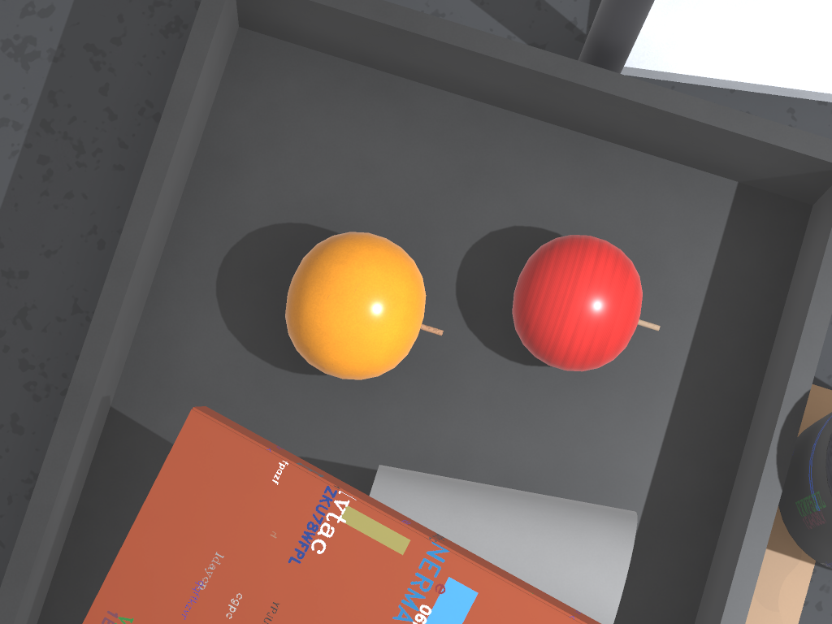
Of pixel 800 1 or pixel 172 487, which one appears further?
pixel 800 1

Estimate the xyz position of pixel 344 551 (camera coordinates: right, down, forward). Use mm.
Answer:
(-29, 97, 935)

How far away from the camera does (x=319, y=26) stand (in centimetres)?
103.2

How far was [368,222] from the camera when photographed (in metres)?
1.06

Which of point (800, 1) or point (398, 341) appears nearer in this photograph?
point (398, 341)

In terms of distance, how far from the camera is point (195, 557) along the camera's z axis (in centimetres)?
94.7

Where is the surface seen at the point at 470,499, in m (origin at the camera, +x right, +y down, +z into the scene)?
(0.023, 0.079, 0.965)

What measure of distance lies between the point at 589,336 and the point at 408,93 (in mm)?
155

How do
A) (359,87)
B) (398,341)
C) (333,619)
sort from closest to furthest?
1. (333,619)
2. (398,341)
3. (359,87)

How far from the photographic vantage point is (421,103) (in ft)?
3.50

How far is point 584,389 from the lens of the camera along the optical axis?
41.24 inches

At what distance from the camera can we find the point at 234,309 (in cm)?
104.7

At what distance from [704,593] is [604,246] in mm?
163

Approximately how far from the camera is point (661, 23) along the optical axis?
1.07m

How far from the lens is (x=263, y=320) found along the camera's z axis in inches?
41.21

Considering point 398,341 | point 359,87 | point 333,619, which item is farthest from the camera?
point 359,87

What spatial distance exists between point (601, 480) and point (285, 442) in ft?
0.47

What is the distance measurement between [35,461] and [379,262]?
7.25 inches

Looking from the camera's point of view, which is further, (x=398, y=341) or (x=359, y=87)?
(x=359, y=87)

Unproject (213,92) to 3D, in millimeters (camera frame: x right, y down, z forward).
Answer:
(-93, -101, 1053)

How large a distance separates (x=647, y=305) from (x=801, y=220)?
0.273 ft

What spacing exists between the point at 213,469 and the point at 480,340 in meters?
0.16

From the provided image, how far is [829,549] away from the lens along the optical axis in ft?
3.27
